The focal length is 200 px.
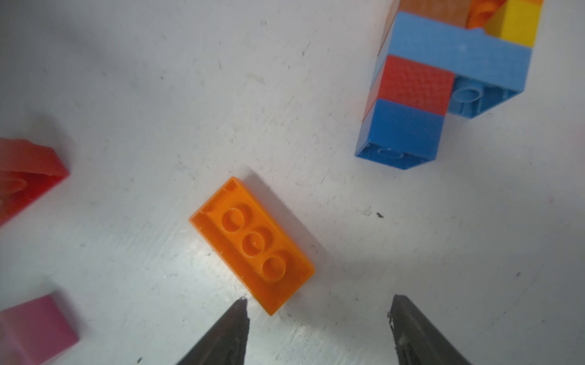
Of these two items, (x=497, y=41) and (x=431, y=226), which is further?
(x=431, y=226)

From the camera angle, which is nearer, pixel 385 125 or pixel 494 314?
pixel 385 125

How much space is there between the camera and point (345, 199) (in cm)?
11.8

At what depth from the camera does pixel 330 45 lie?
0.121 m

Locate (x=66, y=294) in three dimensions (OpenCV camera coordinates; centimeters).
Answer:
(-13.3, 5.4, 11.3)

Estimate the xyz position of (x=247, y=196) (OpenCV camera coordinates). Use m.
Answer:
(-0.033, 0.003, 0.114)

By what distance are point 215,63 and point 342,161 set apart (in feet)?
0.302

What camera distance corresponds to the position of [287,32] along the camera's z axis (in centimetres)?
12.1

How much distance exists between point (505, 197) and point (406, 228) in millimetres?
62

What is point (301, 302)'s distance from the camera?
0.379ft

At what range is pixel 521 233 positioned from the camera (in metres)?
0.119

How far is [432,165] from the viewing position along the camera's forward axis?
120 millimetres

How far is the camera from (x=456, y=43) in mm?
87

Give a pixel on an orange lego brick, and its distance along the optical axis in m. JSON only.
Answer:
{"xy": [253, 247], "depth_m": 0.111}

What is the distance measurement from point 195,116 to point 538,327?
0.230 meters

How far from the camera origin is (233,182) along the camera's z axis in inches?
4.45
